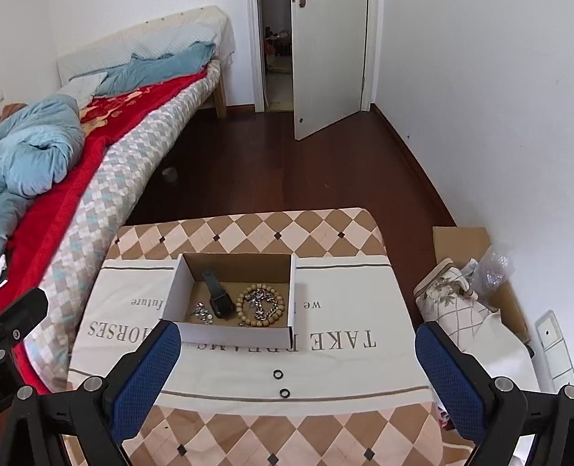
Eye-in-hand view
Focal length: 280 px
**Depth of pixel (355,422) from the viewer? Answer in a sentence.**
I'd estimate 0.30 meters.

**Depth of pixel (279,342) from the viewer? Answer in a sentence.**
I'd estimate 0.37 meters.

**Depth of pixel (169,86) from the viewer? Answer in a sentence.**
I'd estimate 1.33 meters.

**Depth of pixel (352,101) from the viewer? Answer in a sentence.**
I'd estimate 2.02 meters.

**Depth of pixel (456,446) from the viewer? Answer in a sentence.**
I'd estimate 0.27 meters.

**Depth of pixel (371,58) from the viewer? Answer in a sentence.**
I'd estimate 1.82 meters.

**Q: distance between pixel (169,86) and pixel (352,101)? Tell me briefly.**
Looks like 1.37 meters.

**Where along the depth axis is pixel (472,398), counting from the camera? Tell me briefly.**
Roughly 0.06 meters from the viewpoint.

